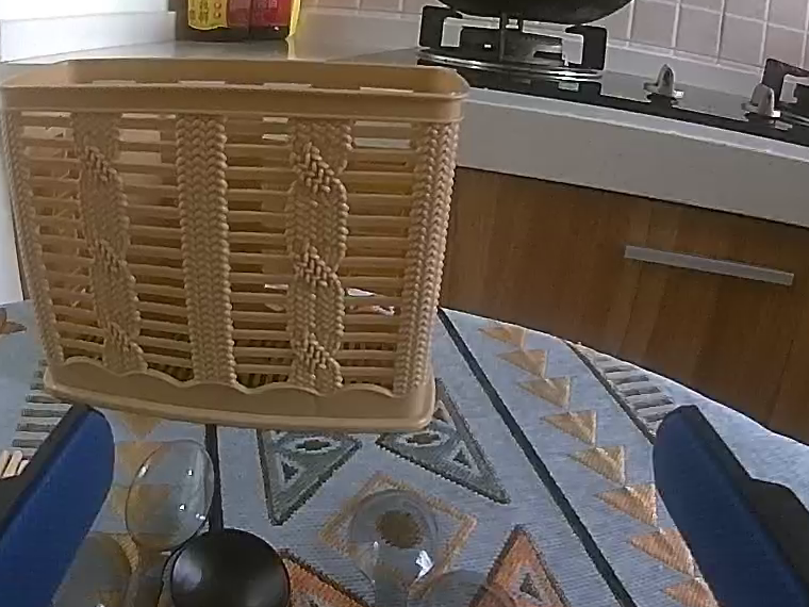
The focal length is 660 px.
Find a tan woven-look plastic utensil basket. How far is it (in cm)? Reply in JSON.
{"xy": [238, 236], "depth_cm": 24.4}
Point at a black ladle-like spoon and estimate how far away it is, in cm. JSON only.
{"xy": [228, 588], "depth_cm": 17.7}
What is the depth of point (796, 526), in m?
0.070
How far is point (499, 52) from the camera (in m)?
0.732
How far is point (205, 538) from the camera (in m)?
0.194
